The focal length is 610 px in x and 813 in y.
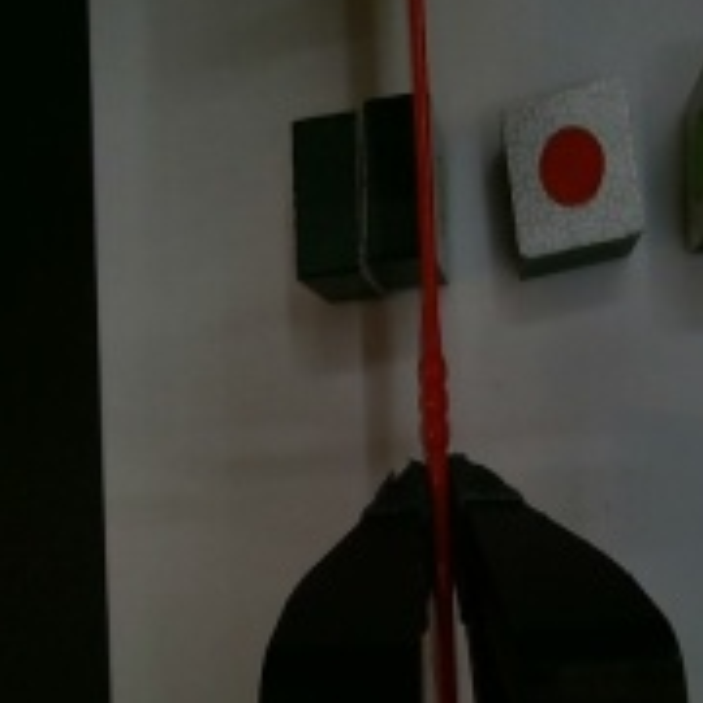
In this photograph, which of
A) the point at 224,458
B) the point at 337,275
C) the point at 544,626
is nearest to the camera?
the point at 544,626

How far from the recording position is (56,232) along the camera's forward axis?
0.824 feet

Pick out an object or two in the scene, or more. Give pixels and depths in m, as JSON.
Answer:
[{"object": "block", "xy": [361, 201], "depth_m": 0.176}]

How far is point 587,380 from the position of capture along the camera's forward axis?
0.621 feet

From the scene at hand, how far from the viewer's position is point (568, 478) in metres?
0.188

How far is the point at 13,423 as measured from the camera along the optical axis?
0.818ft

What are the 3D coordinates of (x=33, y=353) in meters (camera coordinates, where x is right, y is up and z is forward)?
(-0.124, -0.001, 0.250)

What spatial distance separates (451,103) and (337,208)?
0.058 m

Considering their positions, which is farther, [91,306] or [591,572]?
[91,306]

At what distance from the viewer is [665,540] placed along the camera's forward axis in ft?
0.588

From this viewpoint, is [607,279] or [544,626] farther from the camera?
[607,279]

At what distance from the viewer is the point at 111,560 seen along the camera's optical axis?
0.233 metres

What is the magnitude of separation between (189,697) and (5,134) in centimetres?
18.3

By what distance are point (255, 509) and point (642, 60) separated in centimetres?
17.2

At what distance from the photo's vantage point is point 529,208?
0.554ft

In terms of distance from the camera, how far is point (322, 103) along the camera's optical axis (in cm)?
22.5

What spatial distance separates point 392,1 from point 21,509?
200mm

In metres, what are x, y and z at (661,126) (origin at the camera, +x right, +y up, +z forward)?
(0.099, 0.054, 0.190)
